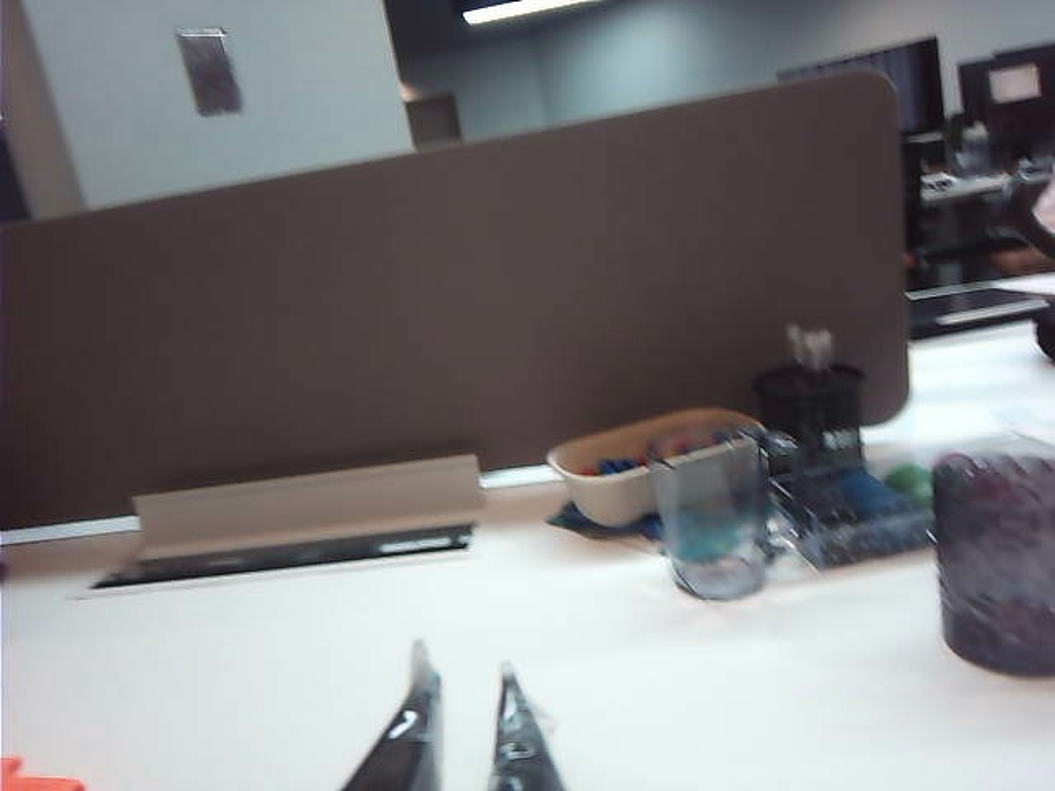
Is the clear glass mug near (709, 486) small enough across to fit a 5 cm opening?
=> No
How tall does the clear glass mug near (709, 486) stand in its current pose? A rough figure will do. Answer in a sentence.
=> It's 10 cm tall.
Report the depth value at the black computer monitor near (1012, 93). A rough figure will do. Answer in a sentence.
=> It's 292 cm away.
